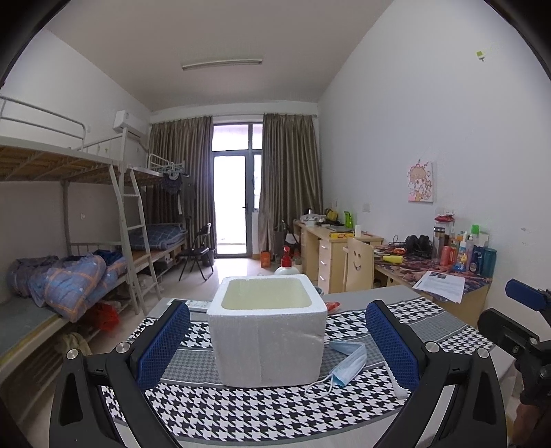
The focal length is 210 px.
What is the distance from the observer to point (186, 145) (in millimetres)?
3441

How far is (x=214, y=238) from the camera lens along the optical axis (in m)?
3.852

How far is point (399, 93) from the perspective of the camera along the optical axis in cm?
129.6

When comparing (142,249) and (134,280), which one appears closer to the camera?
(134,280)

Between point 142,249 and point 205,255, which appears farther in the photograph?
point 205,255

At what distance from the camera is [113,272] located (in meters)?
1.379

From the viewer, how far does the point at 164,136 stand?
336.7 centimetres

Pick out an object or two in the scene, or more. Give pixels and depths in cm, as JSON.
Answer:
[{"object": "houndstooth table cloth", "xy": [241, 410], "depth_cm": 25.8}, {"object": "blue face mask", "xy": [348, 365], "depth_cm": 33.5}, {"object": "white foam box", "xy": [269, 331], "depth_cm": 28.9}]

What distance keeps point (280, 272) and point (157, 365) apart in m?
0.492

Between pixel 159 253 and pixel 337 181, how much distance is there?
2.780m

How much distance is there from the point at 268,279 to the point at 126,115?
3619 millimetres

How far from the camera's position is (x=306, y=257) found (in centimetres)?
276.0

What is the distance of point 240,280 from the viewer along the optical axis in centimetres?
43.8

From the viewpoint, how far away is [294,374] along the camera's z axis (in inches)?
12.21

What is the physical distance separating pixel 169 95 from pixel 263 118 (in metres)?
1.881

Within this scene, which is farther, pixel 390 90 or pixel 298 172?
pixel 298 172

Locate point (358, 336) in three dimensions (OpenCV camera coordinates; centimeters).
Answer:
(20.0, 23.8, 46.0)

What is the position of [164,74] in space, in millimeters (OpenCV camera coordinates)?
(-1741, -2553, 2173)
